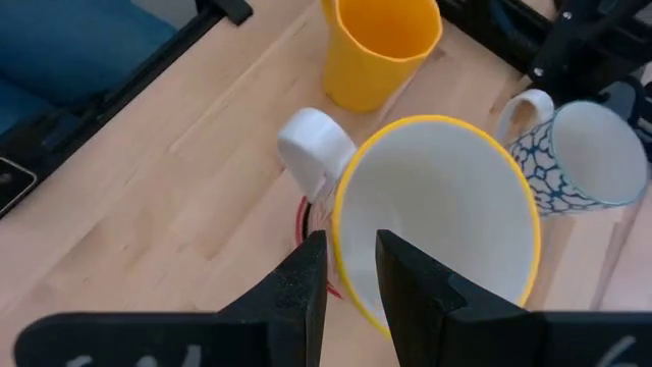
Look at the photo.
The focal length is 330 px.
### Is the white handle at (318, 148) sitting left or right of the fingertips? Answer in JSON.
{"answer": "left"}

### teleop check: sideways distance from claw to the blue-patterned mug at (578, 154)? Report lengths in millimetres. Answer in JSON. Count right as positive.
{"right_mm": 200}

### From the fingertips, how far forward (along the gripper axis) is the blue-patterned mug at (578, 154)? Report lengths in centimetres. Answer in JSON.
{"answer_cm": 16.6}

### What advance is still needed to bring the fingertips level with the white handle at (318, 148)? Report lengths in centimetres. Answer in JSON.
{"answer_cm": 3.1}

